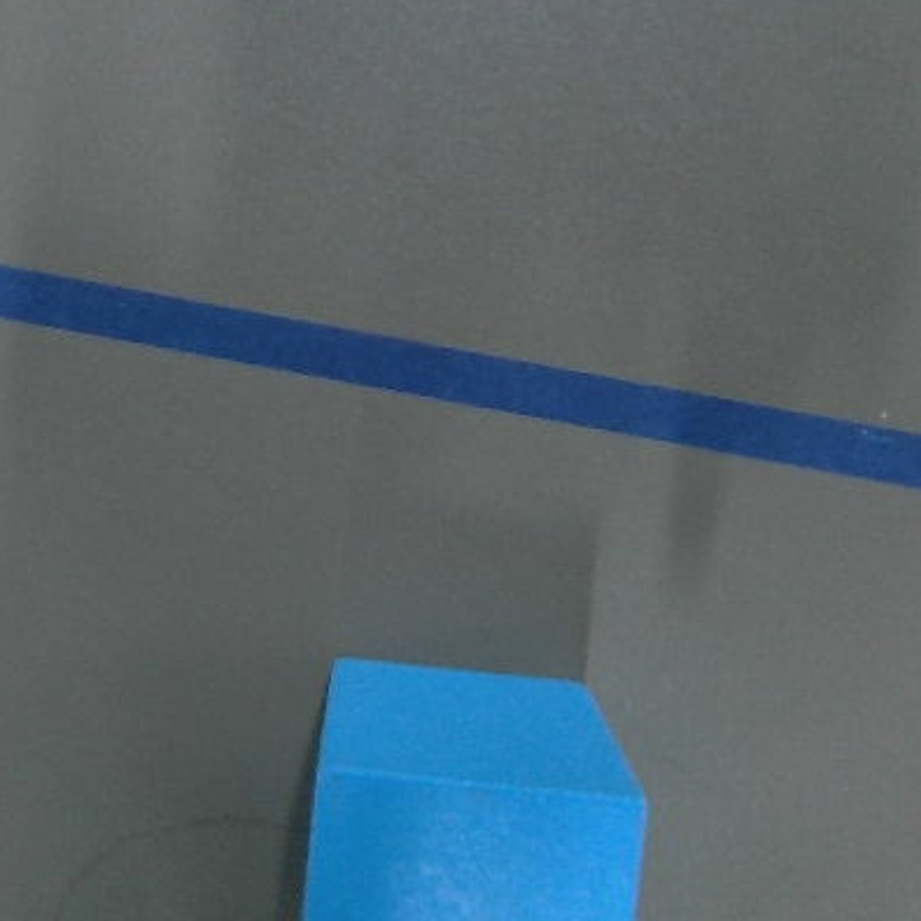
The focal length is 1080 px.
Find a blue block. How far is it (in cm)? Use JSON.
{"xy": [476, 793], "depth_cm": 15.8}
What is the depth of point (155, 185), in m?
0.203
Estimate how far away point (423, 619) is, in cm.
20.9
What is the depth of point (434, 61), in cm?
19.9
